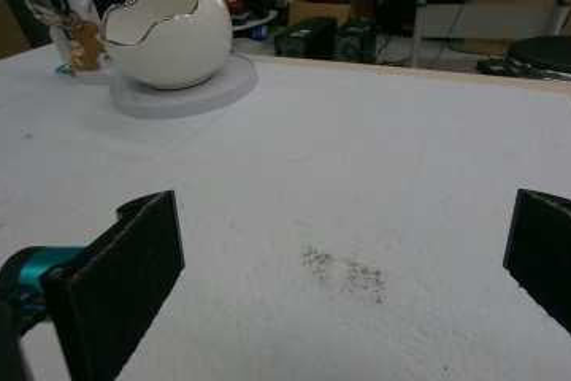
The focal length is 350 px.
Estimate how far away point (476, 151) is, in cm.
27.6
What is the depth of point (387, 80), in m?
0.397
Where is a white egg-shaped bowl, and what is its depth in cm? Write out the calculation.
Pixel: (167, 37)
Edge pixels: (105, 44), (230, 44)
Apparent size = 230 - 105 = 125 px
Actual size ≈ 12.1 cm
Depth = focal length * actual size / apparent size = 350 * 12.1 / 125 = 33.9 cm
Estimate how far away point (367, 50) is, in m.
1.713
